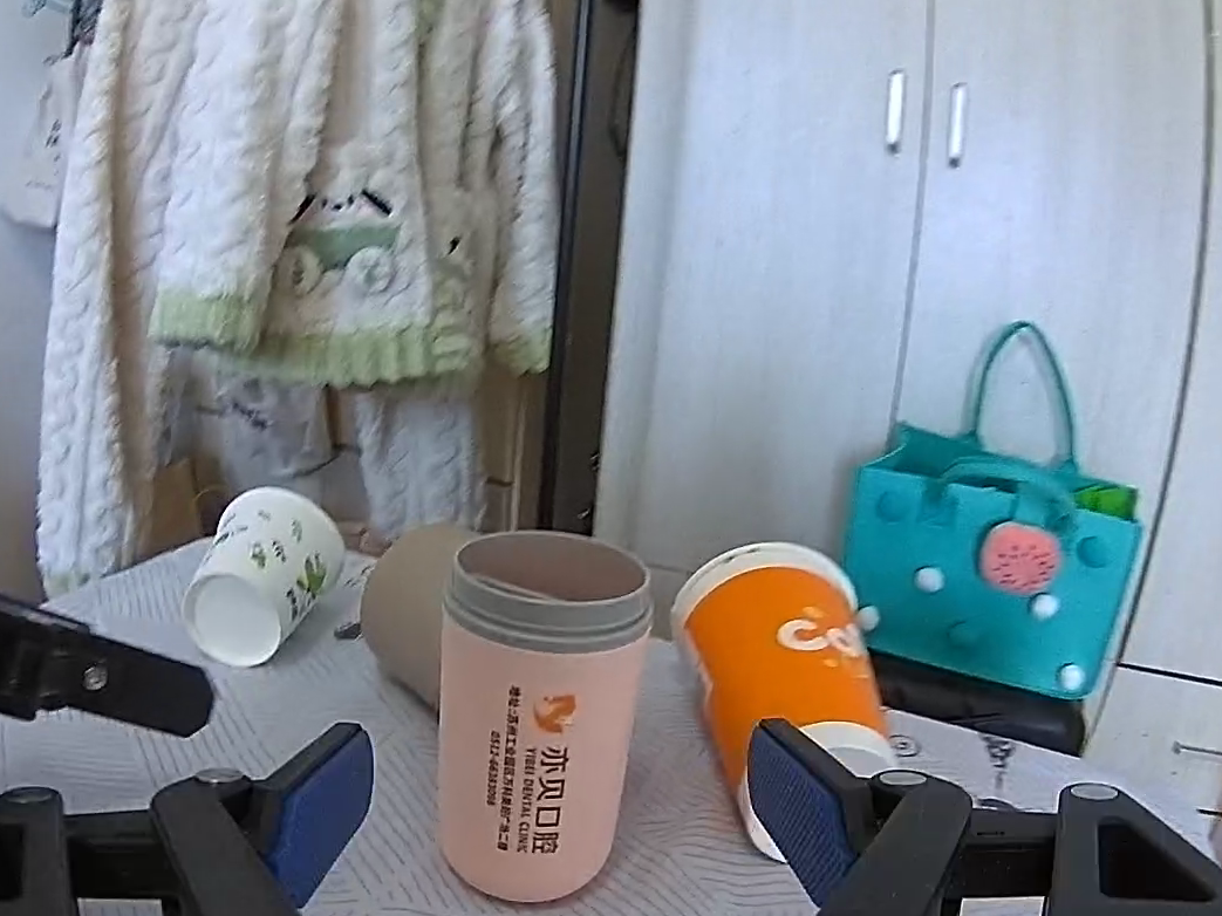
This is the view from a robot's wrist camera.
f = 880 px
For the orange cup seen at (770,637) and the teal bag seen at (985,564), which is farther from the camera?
the teal bag
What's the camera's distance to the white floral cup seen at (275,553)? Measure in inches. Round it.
16 in
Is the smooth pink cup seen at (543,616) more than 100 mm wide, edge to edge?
no
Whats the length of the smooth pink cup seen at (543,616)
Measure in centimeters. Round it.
12 cm
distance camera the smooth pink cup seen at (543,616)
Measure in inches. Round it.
9 in
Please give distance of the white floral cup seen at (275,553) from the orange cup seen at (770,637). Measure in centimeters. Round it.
24 cm
